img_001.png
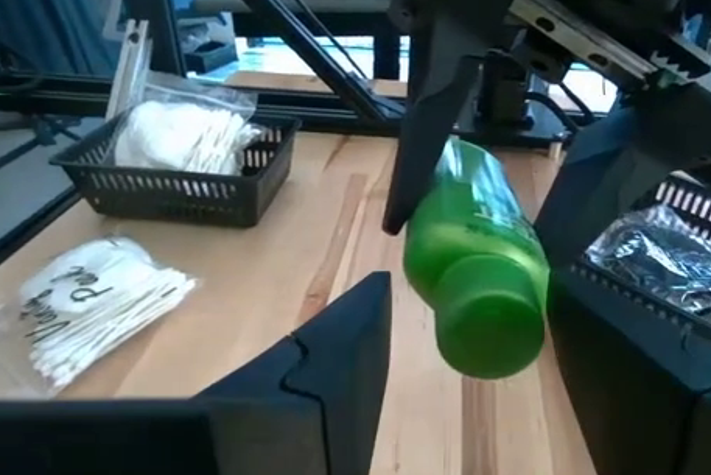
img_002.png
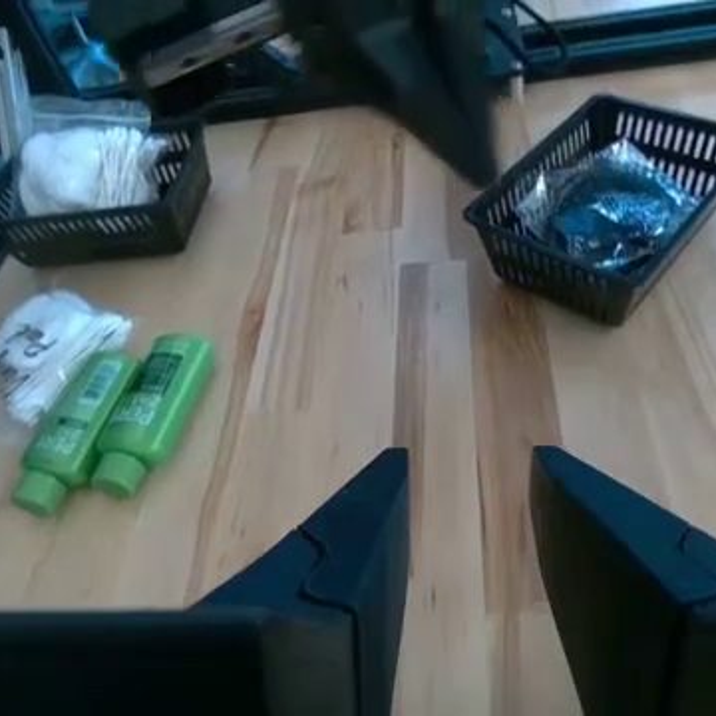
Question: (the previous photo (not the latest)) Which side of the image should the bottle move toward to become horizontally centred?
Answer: left

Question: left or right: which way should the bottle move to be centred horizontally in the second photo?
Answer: right

